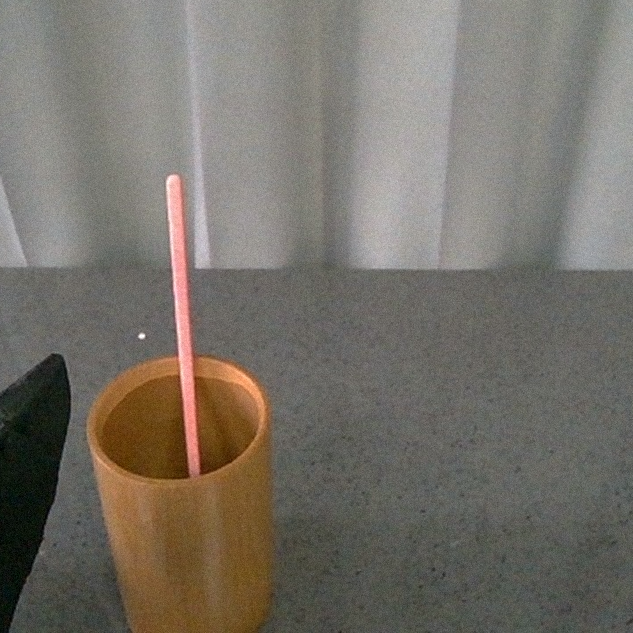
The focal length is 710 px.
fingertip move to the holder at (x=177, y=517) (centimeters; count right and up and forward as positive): -5.3, -18.2, 11.3
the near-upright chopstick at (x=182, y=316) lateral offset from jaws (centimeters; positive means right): -5.9
